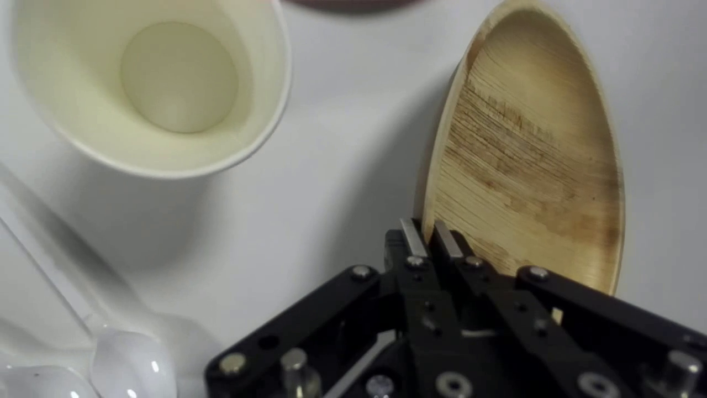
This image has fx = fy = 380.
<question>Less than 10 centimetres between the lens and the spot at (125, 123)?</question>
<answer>No</answer>
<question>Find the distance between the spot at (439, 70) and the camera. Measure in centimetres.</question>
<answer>Depth: 24.8 centimetres.</answer>
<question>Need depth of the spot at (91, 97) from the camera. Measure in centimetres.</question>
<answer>It's roughly 14.3 centimetres from the lens.</answer>
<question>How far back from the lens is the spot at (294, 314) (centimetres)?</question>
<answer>Maybe 9.9 centimetres.</answer>
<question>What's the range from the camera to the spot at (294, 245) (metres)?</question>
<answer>0.236 metres.</answer>
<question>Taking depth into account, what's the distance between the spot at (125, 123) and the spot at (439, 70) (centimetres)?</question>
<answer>I'd say 18.5 centimetres.</answer>
